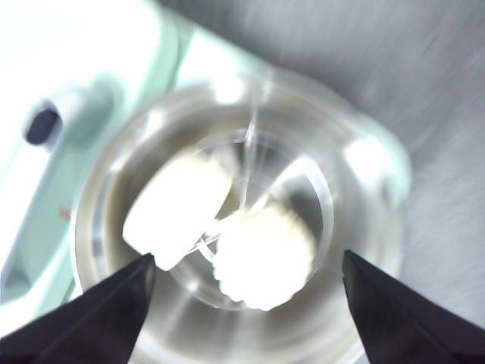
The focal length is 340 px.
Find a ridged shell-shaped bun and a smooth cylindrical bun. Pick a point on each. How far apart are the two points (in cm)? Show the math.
Ridged shell-shaped bun: at (264, 256), depth ≈ 17.8 cm
Smooth cylindrical bun: at (178, 206), depth ≈ 17.0 cm
Offset across the image ≈ 5.1 cm
Depth offset = 17.8 - 17.0 = 0.8 cm
Total distance = sqrt(offset across the image^2 + depth offset^2) = sqrt(5.1^2 + 0.8^2) = 5.2 cm
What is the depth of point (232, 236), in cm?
18.7
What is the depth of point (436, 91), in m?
0.283
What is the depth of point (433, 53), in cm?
28.1
